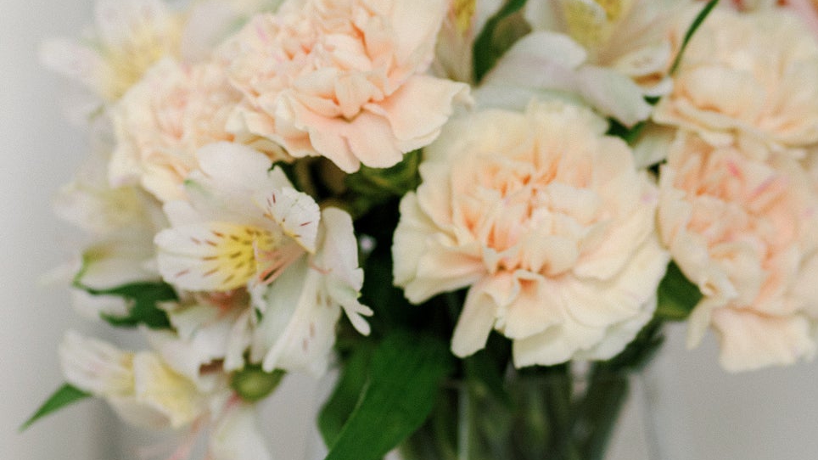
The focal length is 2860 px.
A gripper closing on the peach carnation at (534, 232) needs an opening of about 0.07 meters.
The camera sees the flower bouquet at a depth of 0.75 meters.
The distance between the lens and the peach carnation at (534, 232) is 0.75 meters.
